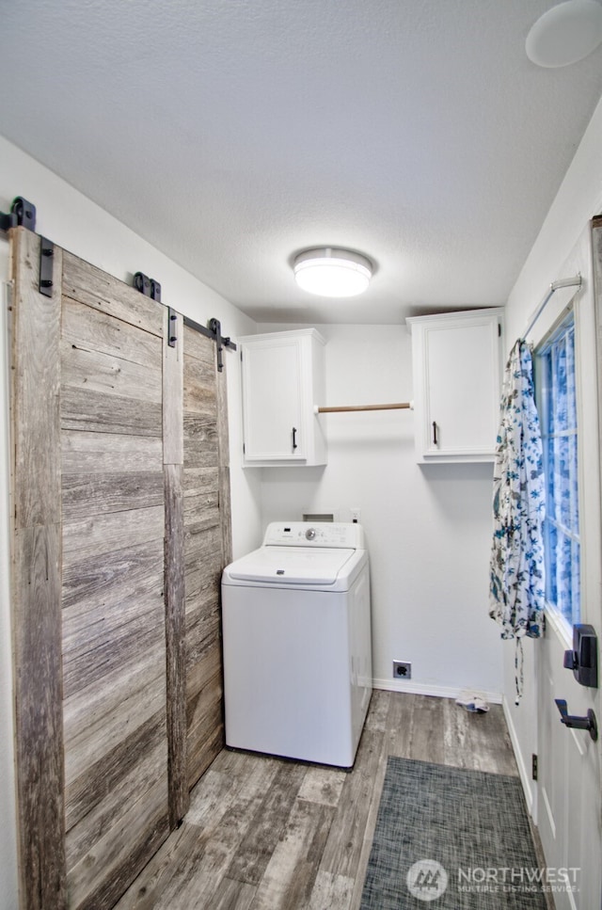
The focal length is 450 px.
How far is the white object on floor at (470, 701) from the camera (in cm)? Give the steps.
Edge pixels: (458, 694), (488, 711)
Real size ≈ 19.9 cm
Size in pixels = √((488 - 458)² + (711 - 694)²) = 34 px
Distance from the camera = focal length · real size / size in pixels = 450 · 19.9 / 34 = 263.4 cm
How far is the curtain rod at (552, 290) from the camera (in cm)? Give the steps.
Edge pixels: (520, 339), (582, 279)
Real size ≈ 20.3 cm
Size in pixels = √((582 - 520)² + (339 - 279)²) = 86 px
Distance from the camera = focal length · real size / size in pixels = 450 · 20.3 / 86 = 106.2 cm
